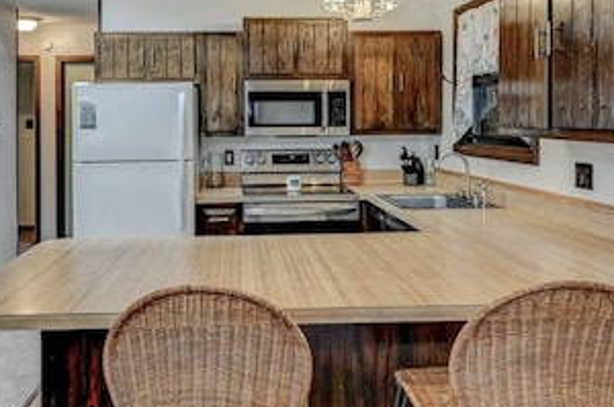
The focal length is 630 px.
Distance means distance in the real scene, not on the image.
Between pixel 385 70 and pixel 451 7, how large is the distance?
62 centimetres

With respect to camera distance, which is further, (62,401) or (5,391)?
(5,391)

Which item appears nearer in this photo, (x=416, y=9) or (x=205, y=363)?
(x=205, y=363)

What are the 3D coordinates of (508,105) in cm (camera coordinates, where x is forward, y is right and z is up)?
(284, 88, 45)

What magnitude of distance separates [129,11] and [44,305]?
3.50 meters

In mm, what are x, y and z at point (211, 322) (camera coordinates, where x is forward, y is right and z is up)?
(1327, -201, -239)

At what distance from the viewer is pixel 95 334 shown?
1755mm

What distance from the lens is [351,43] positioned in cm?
441

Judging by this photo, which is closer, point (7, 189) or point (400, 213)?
point (400, 213)

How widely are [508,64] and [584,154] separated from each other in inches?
19.5

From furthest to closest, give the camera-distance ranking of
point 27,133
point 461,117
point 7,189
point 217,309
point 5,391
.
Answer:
point 27,133 → point 7,189 → point 461,117 → point 5,391 → point 217,309

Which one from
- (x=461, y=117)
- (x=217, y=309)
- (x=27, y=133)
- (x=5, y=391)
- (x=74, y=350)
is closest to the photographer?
(x=217, y=309)

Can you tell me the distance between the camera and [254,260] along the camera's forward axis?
212 centimetres

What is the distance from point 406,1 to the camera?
186 inches

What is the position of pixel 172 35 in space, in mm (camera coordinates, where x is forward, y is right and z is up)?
(4418, -989, 1233)

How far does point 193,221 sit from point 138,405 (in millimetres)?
2796

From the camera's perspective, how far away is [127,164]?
157 inches

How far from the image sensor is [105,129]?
13.0 ft

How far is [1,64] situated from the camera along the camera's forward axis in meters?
4.82

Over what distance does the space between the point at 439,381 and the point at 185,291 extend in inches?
30.8

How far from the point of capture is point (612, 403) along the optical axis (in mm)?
1473

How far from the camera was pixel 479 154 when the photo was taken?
3853 mm

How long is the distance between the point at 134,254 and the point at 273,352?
39.5 inches
